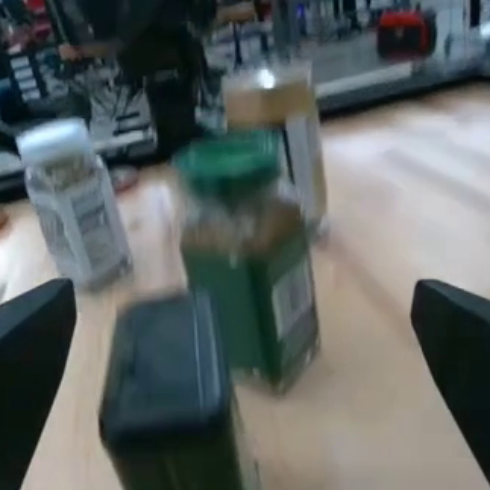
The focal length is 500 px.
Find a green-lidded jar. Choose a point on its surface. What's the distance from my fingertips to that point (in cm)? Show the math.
Where the fingertips would meet: at (248, 303), depth ≈ 10.9 cm
Green-lidded jar: at (245, 251), depth ≈ 18.7 cm
Ahead = object depth - fingertip depth = 18.7 - 10.9 = 7.8 cm
Right of the fingertips ≈ 0.6 cm
Down from the fingertips ≈ -0.6 cm
Straight-line distance = √(ahead² + right² + down²) = √(7.8² + 0.6² + (-0.6)²) = 7.8 cm
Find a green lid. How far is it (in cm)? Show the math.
Pixel: (228, 166)
Edges: (184, 179), (278, 155)
Span in pixels = √((278 - 184)² + (179 - 155)²) = 97 px
Actual span ≈ 3.6 cm
Depth = focal length · actual span / span in pixels = 500 · 3.6 / 97 = 18.6 cm
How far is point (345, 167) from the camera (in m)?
0.442
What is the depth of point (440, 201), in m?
0.347
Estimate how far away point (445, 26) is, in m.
4.100
